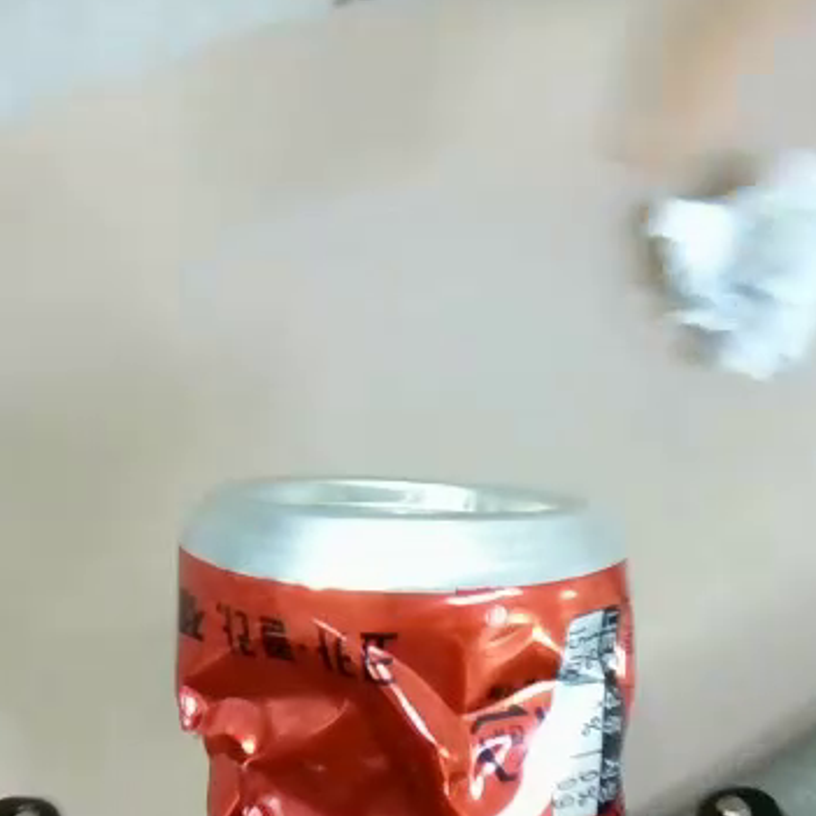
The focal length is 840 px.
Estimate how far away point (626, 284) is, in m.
0.22
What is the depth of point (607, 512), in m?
0.24
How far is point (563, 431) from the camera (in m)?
0.23
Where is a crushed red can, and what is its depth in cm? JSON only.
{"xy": [408, 649], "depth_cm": 9.6}
